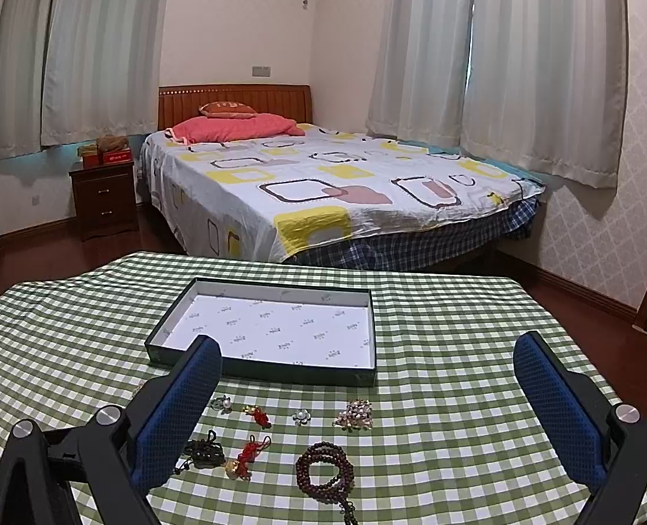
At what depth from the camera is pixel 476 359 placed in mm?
506

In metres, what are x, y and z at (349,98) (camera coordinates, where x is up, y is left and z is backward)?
(1.303, -0.188, -2.658)

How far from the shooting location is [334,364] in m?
0.505

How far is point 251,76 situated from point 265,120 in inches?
25.50

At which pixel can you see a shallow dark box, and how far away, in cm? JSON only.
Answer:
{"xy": [267, 369], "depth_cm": 46.1}

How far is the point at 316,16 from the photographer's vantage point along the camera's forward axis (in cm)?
272.4

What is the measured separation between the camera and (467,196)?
1329 mm

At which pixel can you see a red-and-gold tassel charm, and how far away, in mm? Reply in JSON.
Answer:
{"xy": [248, 458], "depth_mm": 346}

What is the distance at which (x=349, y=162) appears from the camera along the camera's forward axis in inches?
61.35

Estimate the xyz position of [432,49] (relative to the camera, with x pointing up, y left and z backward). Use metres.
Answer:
(1.279, -0.623, -1.814)

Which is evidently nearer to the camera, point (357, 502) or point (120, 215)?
point (357, 502)

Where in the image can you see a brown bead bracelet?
(324,471)

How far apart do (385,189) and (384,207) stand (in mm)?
163

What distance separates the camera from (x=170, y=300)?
64.4 centimetres

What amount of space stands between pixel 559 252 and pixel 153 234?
2436 mm

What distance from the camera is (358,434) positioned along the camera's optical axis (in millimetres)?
393

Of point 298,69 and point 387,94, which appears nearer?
point 387,94

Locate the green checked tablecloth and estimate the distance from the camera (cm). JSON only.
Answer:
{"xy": [451, 343], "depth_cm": 54.6}

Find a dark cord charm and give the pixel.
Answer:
(204,452)

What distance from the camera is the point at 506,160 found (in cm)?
163.9

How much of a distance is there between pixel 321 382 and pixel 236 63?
2.867m
